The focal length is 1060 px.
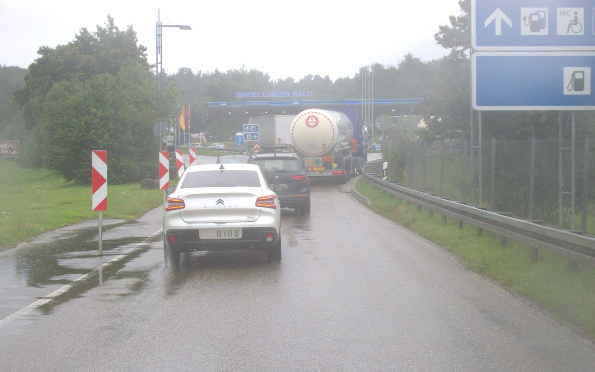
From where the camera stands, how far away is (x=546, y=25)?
25.5 m

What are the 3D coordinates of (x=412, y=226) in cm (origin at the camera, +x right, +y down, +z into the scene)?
(264, 100, 2392)

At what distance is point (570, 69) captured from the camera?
2337 centimetres

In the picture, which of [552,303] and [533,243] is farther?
[533,243]

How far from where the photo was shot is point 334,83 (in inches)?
1780

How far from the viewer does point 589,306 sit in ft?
35.7

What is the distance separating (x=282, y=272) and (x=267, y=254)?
0.34 m

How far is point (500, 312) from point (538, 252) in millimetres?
4886

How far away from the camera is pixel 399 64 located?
23.7 m

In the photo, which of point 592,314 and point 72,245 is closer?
point 592,314

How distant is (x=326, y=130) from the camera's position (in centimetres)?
4524

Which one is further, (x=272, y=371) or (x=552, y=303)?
(x=552, y=303)

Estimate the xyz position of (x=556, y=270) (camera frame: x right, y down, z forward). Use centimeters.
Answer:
(343, 115, 1396)

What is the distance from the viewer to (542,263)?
14903 millimetres

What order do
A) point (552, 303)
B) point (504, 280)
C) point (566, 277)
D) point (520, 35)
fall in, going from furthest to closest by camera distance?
1. point (520, 35)
2. point (504, 280)
3. point (566, 277)
4. point (552, 303)

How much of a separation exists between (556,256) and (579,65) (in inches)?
374

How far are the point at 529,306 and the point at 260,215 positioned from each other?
4808mm

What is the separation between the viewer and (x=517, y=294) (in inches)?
487

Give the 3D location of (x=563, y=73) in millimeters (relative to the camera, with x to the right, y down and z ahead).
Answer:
(5890, -2383, 23368)

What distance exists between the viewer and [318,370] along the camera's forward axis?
7.82 metres

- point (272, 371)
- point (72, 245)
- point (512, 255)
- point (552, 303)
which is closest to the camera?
point (272, 371)

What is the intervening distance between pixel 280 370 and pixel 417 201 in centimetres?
2173

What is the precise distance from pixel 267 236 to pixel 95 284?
3935 millimetres
